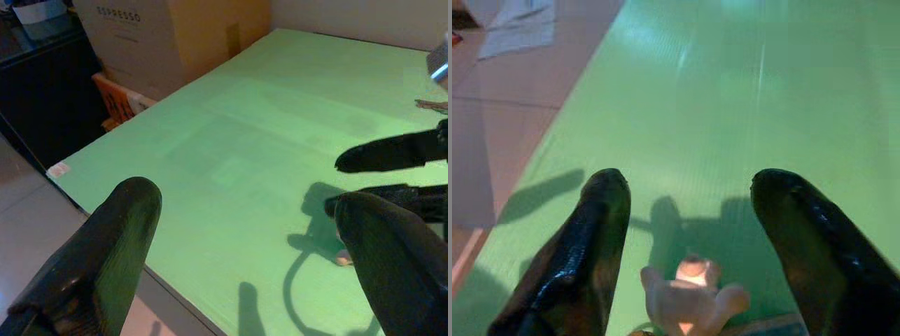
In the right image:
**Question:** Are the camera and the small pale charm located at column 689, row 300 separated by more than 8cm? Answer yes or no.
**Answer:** yes

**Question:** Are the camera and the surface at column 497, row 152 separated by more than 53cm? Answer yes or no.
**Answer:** yes

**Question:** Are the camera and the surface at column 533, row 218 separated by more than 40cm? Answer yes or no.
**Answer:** no

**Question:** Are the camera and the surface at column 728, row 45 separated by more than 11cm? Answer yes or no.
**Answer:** yes

